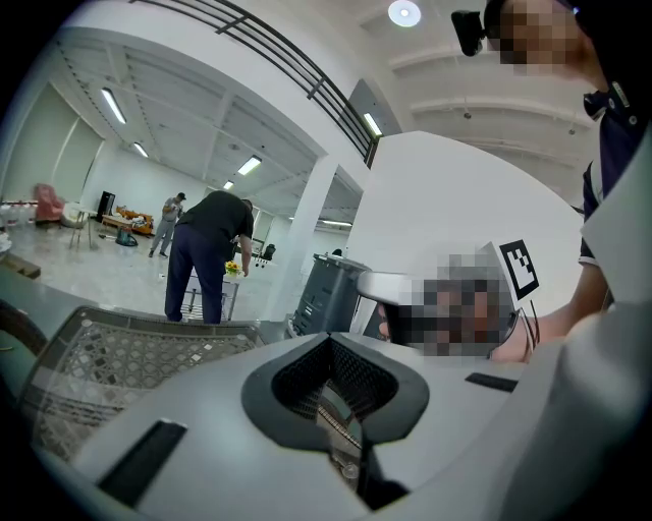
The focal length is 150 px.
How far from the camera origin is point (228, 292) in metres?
1.332

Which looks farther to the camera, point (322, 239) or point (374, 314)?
point (322, 239)

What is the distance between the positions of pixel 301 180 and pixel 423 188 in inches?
90.57

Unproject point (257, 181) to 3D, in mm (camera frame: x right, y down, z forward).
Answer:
(-1767, -1989, 3482)

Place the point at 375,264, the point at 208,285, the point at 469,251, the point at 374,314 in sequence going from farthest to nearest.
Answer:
1. the point at 375,264
2. the point at 469,251
3. the point at 374,314
4. the point at 208,285

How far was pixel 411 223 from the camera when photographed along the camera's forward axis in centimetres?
178.2

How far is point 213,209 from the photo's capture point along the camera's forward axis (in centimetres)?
82.0

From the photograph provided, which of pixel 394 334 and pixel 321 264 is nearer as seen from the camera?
pixel 394 334

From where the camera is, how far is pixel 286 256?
174.5 centimetres

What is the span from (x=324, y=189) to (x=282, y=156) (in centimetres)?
127.4

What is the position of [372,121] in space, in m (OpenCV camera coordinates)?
(1.192, -3.610, 3.127)

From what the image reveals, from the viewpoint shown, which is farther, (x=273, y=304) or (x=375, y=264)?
(x=375, y=264)

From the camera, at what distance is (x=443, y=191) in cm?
156.0

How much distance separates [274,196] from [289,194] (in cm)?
74.4

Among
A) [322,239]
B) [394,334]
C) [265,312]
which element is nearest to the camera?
[394,334]

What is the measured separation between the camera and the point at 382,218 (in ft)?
6.765

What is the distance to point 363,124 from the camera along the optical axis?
2146 millimetres

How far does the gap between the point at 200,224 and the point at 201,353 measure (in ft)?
2.567

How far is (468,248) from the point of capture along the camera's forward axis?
4.304 ft

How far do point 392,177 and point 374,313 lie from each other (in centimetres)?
201.3

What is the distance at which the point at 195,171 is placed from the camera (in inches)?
126.33

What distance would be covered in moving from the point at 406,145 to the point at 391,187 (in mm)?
883

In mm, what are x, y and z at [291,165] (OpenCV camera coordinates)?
(-642, -1744, 2547)
